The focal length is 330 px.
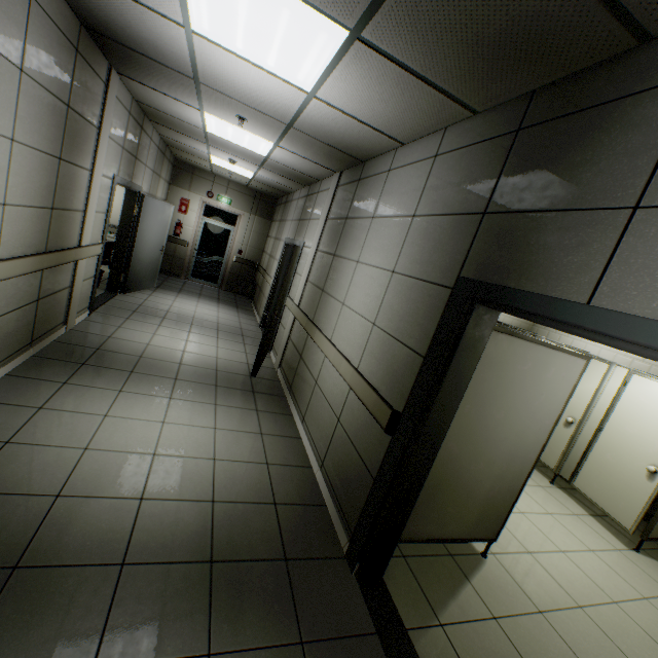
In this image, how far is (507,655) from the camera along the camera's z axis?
215 cm

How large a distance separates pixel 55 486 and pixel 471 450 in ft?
9.69

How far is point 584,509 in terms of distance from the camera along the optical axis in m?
4.44

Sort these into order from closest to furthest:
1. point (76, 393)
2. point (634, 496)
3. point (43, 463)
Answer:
point (43, 463) → point (76, 393) → point (634, 496)

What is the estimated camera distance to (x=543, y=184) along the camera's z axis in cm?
169

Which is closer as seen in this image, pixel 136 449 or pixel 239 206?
pixel 136 449

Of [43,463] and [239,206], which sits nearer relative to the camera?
[43,463]

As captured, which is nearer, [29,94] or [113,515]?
[113,515]

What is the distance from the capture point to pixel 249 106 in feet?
11.8

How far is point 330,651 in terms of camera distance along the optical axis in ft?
6.03

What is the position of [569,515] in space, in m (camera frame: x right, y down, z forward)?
(3.02, 2.35, 4.14)

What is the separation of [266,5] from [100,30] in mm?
2145

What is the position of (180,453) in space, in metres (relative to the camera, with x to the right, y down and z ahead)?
(-1.32, 1.11, 2.93)

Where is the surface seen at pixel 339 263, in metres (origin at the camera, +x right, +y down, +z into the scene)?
(0.13, -0.81, 4.08)

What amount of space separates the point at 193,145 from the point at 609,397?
27.0 feet

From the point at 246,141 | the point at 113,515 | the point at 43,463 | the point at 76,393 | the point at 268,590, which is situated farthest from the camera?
the point at 246,141

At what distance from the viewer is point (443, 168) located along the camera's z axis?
8.30 feet

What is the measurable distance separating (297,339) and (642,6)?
4.28 metres

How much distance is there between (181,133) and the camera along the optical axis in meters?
5.89

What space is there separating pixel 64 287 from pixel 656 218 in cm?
532

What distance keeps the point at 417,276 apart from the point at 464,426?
1.15 meters

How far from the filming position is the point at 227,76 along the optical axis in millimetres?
3018

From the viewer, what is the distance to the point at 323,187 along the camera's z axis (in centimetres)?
565
